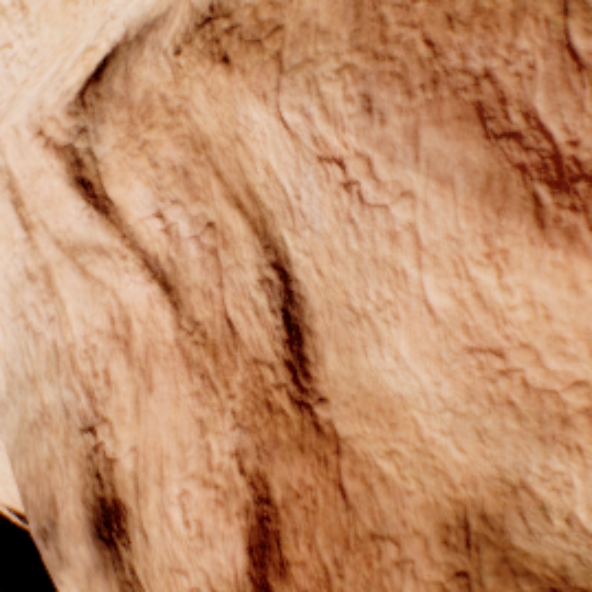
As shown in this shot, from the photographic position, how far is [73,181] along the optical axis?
3607 millimetres

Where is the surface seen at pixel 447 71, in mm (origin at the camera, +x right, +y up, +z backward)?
(553, 840, -2602)

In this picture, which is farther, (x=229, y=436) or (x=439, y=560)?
(x=229, y=436)

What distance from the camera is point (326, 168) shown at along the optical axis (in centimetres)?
275

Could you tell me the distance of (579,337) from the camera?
8.43ft

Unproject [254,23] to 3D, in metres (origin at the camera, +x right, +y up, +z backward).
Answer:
(-0.19, 1.19, -2.96)

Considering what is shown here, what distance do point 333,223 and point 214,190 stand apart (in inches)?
25.2

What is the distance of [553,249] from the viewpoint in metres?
2.50

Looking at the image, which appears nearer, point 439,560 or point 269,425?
point 439,560

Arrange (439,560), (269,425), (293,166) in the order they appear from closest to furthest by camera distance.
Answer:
(293,166), (439,560), (269,425)

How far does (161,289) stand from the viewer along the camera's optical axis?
345 centimetres

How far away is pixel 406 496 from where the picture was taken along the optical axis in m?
3.09

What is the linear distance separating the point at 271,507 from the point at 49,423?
164cm

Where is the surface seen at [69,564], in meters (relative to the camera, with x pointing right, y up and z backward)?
(-1.35, -1.57, -4.20)

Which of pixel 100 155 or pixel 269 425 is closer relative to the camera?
pixel 269 425

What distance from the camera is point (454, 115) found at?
101 inches

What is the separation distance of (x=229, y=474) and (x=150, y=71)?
1.94 meters

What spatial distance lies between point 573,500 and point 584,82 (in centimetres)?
151

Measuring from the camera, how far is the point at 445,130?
8.45 feet

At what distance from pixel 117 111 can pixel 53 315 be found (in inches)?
51.0

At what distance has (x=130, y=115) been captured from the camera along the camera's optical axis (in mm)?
3321

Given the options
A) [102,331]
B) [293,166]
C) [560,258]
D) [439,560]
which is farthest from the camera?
[102,331]

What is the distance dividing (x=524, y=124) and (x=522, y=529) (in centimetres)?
156
